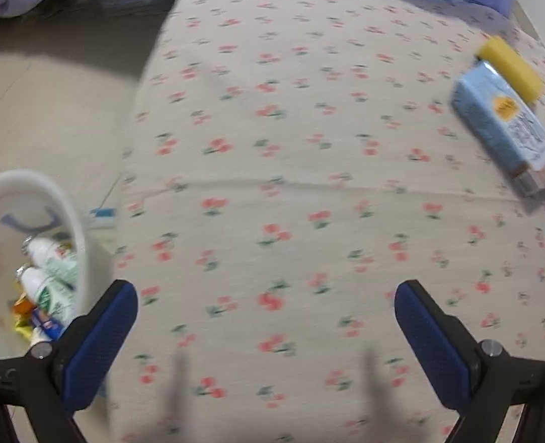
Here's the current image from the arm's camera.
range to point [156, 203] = 20 centimeters
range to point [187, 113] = 22 centimeters
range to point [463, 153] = 22 centimeters
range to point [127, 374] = 16 centimeters
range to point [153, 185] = 20 centimeters
